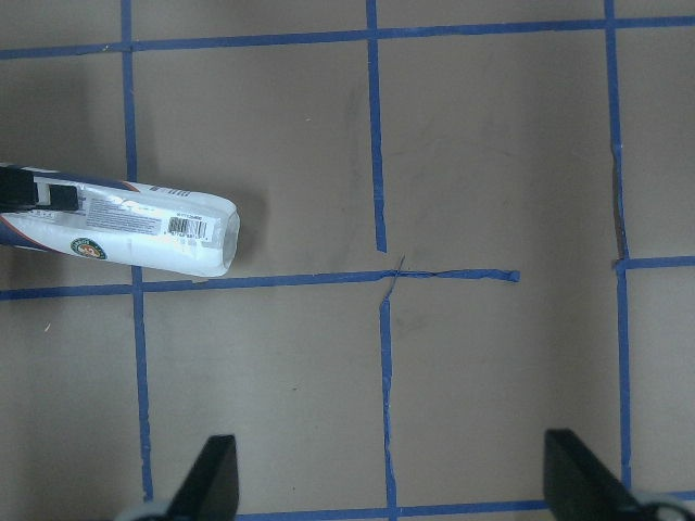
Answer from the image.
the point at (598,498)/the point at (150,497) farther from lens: point at (150,497)
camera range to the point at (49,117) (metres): 0.50
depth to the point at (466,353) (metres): 0.51
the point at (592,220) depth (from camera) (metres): 0.50
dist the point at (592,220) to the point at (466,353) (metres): 0.18
